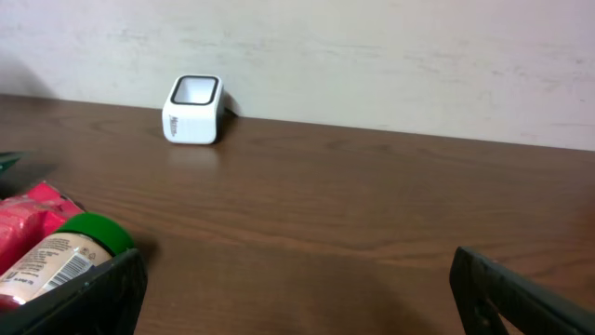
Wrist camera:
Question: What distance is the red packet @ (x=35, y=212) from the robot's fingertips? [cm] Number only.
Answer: 31.1

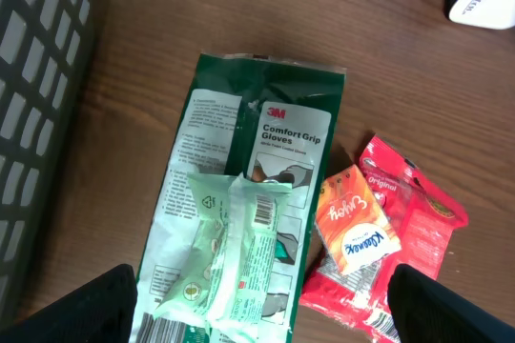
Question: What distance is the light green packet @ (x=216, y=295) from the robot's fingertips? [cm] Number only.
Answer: 13.5

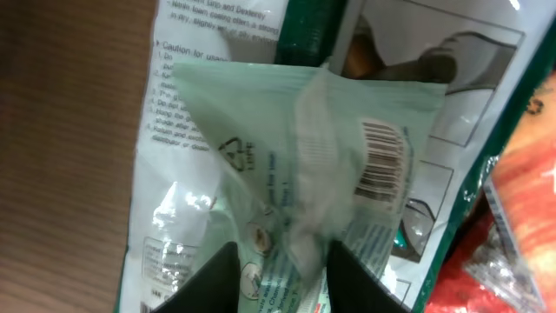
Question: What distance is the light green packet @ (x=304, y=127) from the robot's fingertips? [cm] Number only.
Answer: 4.6

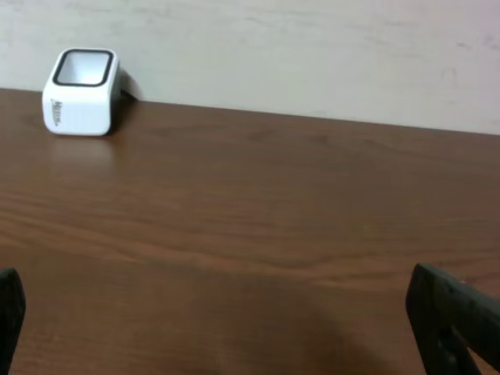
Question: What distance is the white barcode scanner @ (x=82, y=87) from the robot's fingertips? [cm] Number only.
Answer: 44.5

